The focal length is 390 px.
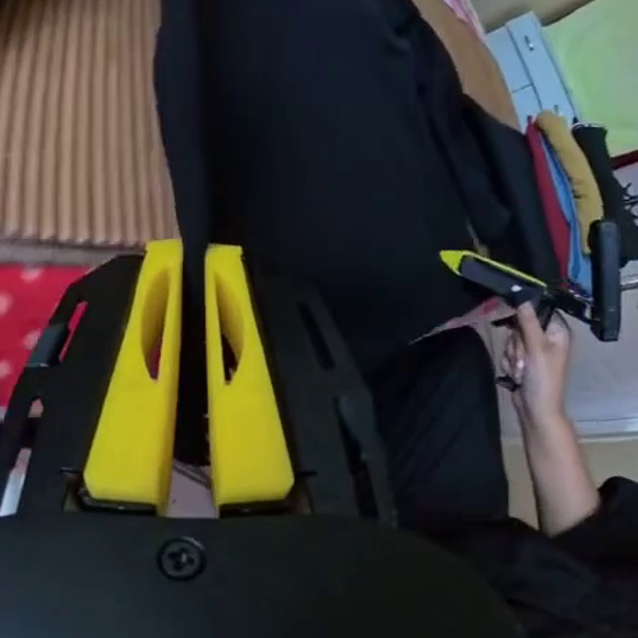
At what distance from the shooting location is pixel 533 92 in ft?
5.697

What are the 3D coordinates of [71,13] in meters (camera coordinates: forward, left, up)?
(0.135, 0.121, 0.160)

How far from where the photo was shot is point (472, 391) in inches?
19.58

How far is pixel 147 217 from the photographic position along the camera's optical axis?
167 mm

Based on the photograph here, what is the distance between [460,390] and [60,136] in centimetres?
48.6

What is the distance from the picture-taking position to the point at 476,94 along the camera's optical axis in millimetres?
731

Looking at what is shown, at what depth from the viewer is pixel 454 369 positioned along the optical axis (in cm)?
49.7

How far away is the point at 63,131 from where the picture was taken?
0.137 meters

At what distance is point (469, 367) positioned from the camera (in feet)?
1.670

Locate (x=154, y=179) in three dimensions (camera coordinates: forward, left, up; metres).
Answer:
(0.172, 0.079, 0.068)

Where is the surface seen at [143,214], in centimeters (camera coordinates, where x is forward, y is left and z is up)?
(16.6, 8.1, 4.8)

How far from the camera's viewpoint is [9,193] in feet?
0.396

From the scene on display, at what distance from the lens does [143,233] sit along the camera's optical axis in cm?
16.5
